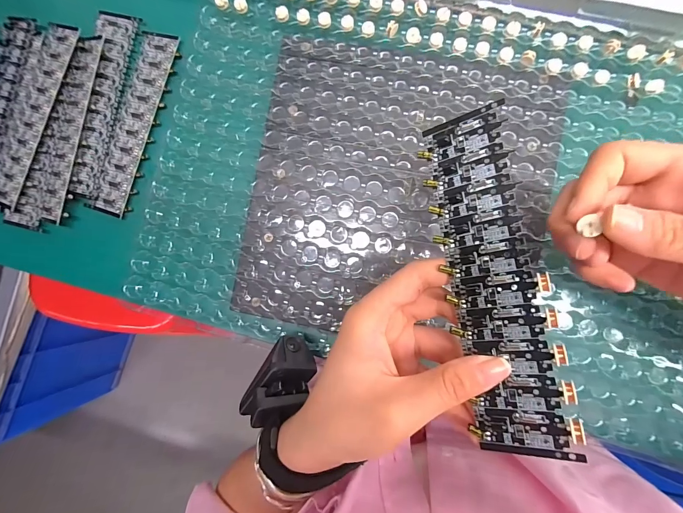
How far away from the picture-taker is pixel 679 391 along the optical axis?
0.228 m

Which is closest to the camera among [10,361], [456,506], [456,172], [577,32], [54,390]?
[456,172]

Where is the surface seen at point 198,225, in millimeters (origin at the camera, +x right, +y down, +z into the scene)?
(-117, -25, 258)

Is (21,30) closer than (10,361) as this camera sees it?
Yes

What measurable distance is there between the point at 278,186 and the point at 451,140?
0.139m

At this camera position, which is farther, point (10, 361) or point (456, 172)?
point (10, 361)

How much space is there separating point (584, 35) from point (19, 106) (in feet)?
1.546

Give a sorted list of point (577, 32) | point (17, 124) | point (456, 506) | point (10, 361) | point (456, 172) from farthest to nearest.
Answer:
point (10, 361), point (17, 124), point (577, 32), point (456, 506), point (456, 172)

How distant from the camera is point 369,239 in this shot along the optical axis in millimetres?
246

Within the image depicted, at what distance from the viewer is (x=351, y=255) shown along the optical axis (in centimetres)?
24.6

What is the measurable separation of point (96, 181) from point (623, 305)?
44.0 cm

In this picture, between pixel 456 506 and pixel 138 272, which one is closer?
pixel 456 506

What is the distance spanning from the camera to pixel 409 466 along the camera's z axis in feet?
0.767

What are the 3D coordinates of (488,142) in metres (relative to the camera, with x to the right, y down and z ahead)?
(0.073, -0.057, 0.156)

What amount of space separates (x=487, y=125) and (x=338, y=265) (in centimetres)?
13.7

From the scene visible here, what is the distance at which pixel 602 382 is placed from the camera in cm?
23.1

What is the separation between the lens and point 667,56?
0.751ft

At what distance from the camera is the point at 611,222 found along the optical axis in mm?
130

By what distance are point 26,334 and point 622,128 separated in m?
1.003

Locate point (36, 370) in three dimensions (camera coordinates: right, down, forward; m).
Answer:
(-0.701, 0.261, 0.723)

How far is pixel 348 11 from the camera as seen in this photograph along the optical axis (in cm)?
25.1

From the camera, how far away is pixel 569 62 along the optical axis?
237 millimetres

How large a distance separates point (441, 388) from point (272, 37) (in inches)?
11.11
